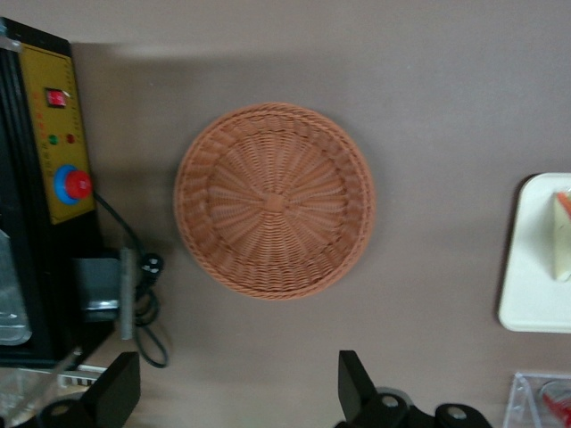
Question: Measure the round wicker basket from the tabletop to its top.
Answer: 5.4cm.

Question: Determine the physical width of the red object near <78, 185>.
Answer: 3.8cm.

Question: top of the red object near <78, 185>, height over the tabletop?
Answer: 8.6cm.

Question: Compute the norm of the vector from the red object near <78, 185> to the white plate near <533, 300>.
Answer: 72.9cm.

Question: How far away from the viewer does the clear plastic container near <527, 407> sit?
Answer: 61.6cm.

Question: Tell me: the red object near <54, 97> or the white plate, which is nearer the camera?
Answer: The red object.

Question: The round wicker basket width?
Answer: 29.1cm.

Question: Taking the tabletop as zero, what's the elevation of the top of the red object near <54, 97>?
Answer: 8.0cm.

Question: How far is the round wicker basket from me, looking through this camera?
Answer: 53.7cm.

